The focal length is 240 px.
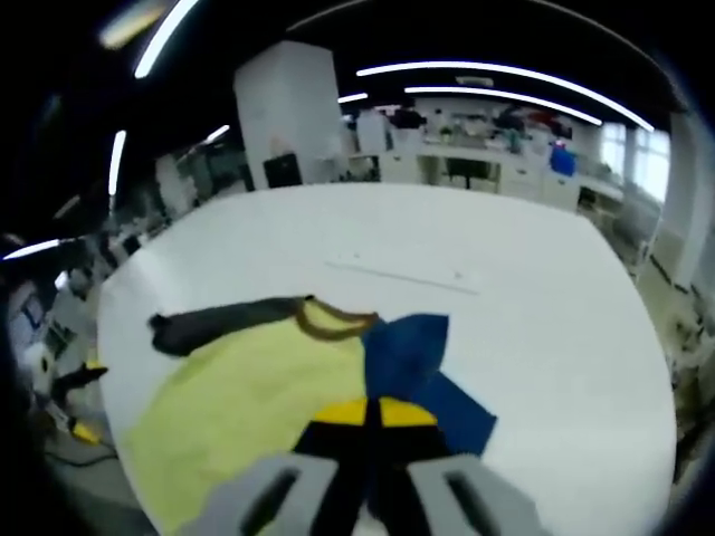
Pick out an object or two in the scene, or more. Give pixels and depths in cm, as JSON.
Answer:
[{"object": "strip", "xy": [402, 276], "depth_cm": 41.1}, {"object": "blue sleeve", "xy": [408, 352], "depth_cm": 12.8}]

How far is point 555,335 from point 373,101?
6.001 meters

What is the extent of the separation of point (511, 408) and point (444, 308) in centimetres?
17.8

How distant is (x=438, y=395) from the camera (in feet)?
0.750

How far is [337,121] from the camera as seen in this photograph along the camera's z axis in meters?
2.681

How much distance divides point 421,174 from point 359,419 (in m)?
2.430

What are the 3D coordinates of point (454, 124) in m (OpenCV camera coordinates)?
(2.089, -3.991, 4.328)

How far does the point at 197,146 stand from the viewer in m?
3.712

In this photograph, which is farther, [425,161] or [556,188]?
[425,161]

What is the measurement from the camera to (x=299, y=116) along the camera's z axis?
212.1 centimetres

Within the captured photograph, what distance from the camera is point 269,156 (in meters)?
2.413

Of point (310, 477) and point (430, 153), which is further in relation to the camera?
point (430, 153)

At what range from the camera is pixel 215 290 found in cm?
45.2

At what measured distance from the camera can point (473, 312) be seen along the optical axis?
1.062 feet

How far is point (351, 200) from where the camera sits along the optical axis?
2.643ft

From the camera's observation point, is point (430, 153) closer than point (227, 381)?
No

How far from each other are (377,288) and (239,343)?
24.2 centimetres

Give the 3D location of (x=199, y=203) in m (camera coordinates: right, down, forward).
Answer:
(-4.075, -2.094, 4.330)
